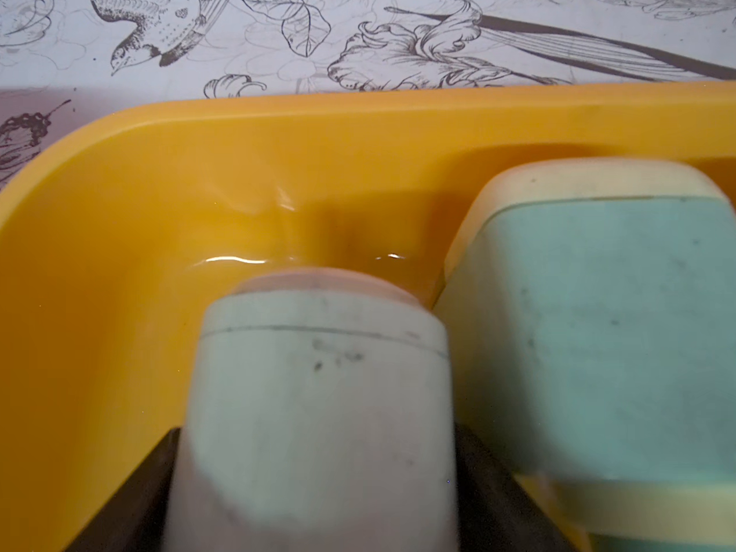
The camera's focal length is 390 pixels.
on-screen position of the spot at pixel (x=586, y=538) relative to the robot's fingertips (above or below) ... below
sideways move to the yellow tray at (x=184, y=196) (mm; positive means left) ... +49
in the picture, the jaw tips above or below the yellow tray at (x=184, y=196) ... below
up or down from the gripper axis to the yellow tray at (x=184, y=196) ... up
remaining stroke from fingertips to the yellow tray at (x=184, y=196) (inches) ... 2.7
